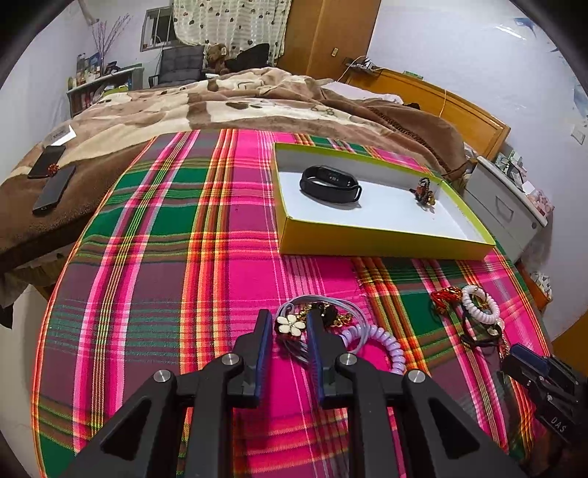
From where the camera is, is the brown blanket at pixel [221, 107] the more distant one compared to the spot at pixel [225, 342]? Yes
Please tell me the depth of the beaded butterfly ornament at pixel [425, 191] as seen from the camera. Looks like 11 in.
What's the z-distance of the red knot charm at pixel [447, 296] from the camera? Its depth is about 6 in.
